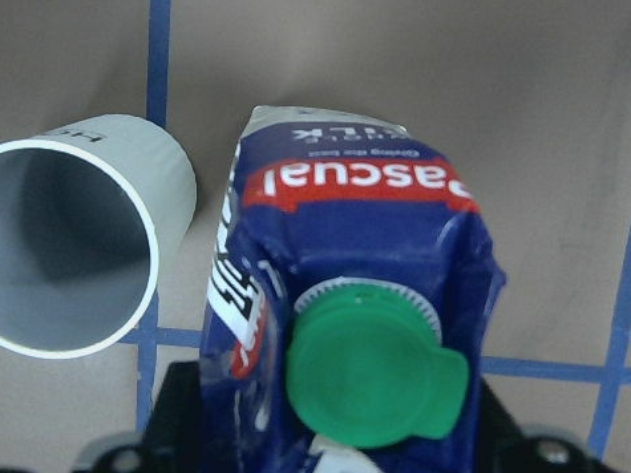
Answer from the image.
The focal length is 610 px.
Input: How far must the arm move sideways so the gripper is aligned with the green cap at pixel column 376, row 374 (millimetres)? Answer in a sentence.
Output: In the left-right direction, the green cap at pixel column 376, row 374 is displaced from the claw by 8 mm right.
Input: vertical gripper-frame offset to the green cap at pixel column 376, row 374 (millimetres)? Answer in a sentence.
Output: According to the wrist camera, the green cap at pixel column 376, row 374 sits relative to the claw's center line at 24 mm up.
